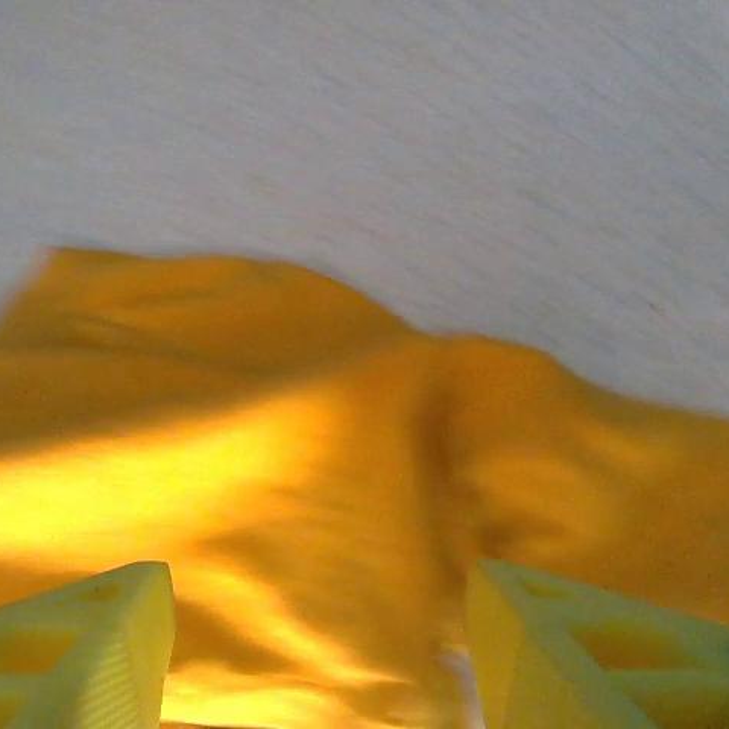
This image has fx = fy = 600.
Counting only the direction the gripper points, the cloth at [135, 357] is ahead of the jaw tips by 8 inches.
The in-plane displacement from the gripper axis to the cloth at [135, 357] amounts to 4 inches left and 2 inches down.
